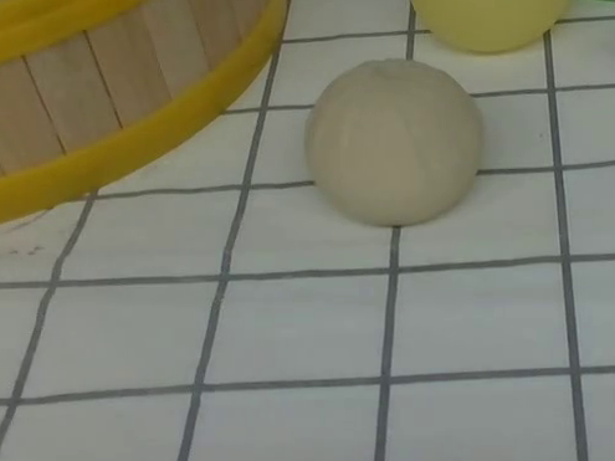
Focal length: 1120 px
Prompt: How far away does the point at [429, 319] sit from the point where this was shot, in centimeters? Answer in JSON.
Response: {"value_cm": 29.4}

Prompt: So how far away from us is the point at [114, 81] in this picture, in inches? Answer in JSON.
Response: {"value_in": 13.7}

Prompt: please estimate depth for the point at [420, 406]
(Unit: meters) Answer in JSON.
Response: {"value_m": 0.274}

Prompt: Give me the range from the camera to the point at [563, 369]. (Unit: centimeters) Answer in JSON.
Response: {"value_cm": 27.3}

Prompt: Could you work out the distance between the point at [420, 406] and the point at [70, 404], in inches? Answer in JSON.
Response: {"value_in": 3.7}

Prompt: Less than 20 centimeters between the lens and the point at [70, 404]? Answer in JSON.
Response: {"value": false}

